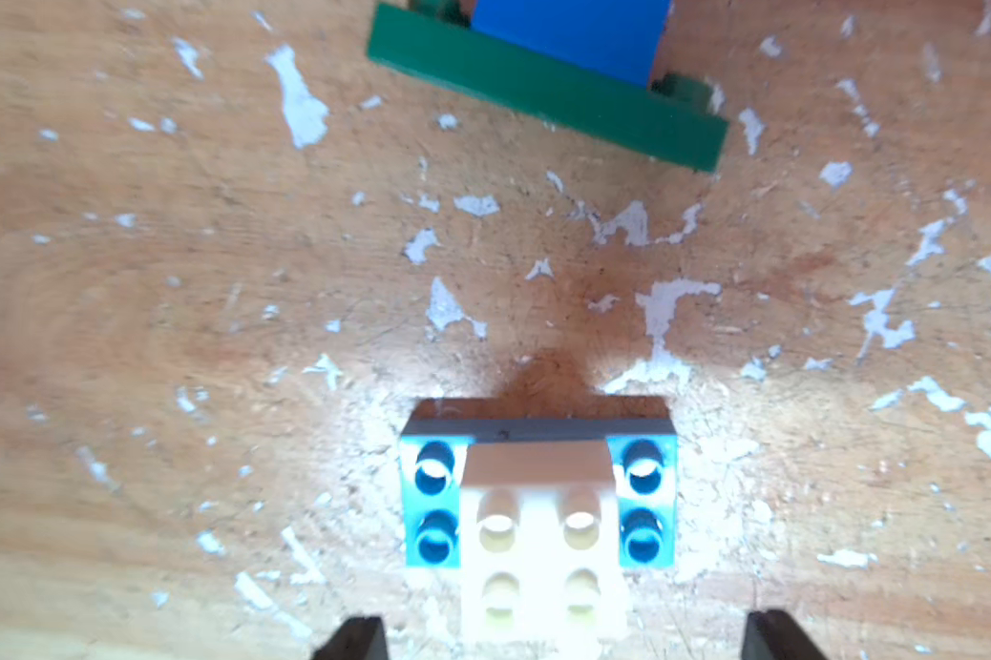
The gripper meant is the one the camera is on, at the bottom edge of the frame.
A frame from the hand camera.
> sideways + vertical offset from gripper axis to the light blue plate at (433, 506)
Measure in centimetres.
left: 3.1 / down: 2.1
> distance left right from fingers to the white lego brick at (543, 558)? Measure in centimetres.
left: 0.5
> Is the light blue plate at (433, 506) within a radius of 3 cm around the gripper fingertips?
nope
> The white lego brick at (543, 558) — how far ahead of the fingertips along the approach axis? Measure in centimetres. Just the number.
2.8
